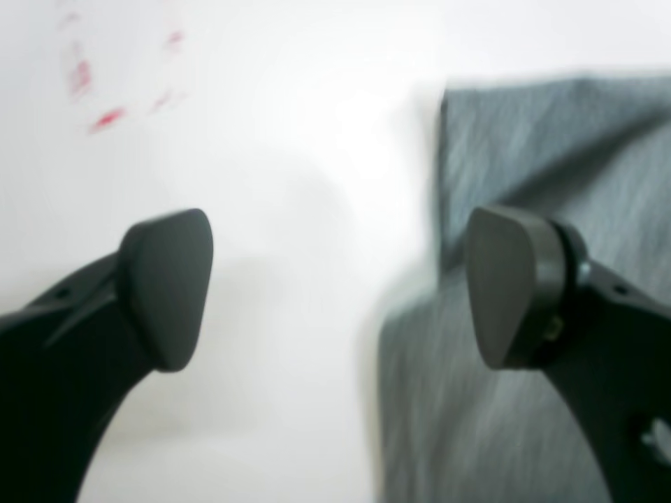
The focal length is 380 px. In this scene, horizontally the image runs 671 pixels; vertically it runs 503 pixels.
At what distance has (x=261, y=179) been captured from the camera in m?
0.262

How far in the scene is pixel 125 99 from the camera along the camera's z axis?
298mm

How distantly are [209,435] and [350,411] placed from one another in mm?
104

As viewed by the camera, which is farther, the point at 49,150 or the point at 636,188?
the point at 49,150

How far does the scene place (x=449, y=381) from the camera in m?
0.215

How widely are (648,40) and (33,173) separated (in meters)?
0.438

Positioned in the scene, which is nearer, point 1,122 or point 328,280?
point 328,280

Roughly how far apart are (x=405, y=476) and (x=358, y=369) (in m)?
0.065

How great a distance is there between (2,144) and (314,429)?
0.356m

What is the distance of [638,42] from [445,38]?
0.101 meters

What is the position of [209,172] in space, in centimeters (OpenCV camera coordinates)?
(-8.9, -5.6, 27.4)

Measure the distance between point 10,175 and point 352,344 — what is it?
1.080ft

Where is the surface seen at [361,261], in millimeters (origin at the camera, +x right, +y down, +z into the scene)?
(17, 6, 235)

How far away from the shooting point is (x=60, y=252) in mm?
314

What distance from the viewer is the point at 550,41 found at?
0.678 feet

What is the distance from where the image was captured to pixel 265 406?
0.249 metres

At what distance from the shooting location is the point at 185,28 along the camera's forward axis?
284 mm

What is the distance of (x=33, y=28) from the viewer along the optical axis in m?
0.328

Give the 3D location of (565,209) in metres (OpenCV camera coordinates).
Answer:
(0.124, -0.022, 0.200)

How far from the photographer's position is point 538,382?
20.0 centimetres
